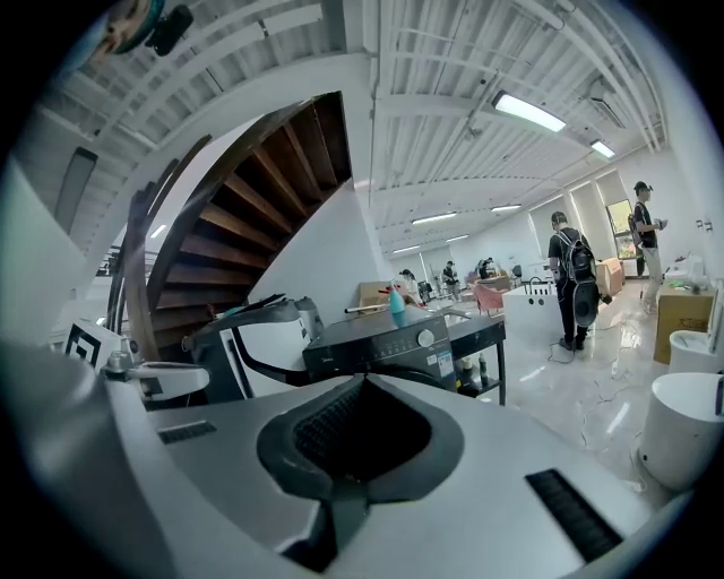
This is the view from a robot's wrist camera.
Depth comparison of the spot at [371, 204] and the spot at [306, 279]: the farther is the spot at [371, 204].
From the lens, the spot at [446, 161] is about 215 cm away.
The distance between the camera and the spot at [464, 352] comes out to 102 cm.
